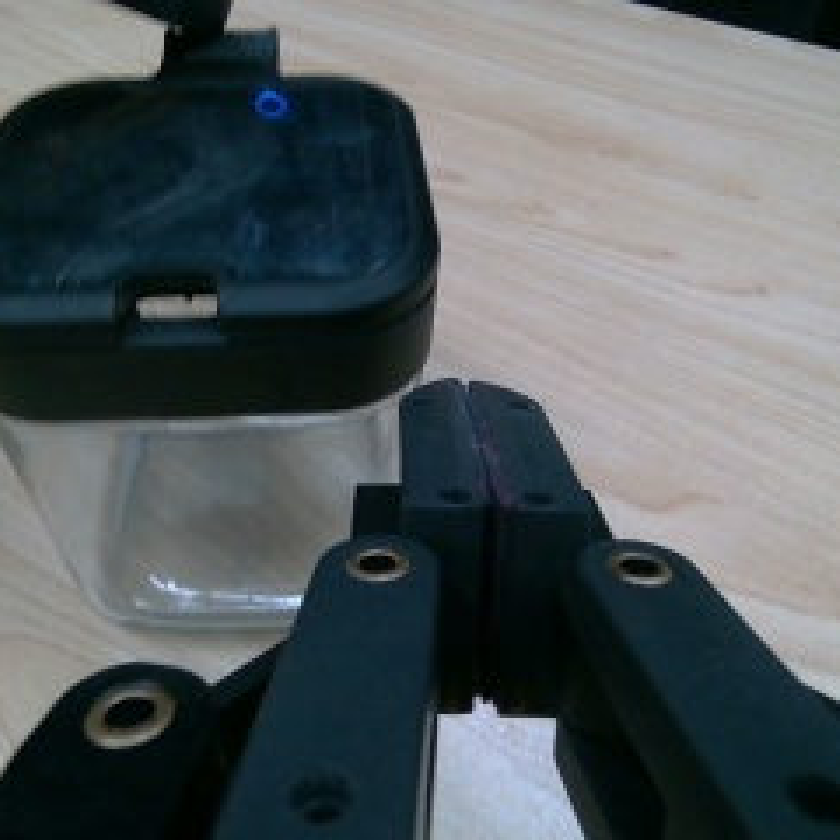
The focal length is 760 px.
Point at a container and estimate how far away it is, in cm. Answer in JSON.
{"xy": [176, 264], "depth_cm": 10.1}
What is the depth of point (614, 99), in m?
0.35
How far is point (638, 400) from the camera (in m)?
0.21
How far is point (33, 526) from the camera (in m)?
0.18
